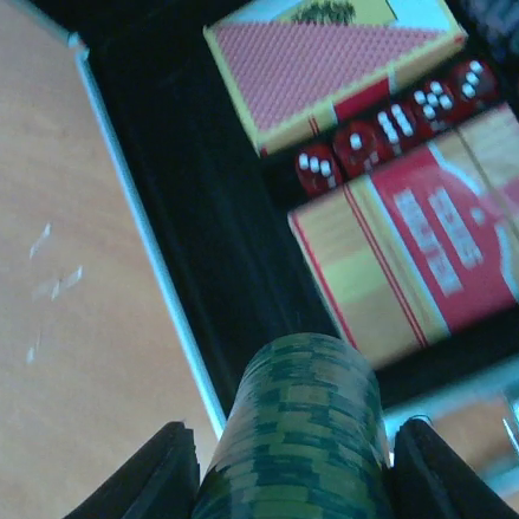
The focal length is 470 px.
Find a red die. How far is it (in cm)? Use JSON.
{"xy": [318, 172], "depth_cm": 18.6}
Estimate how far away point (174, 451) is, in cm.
7.7
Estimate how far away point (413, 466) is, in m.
0.07
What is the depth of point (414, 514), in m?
0.07
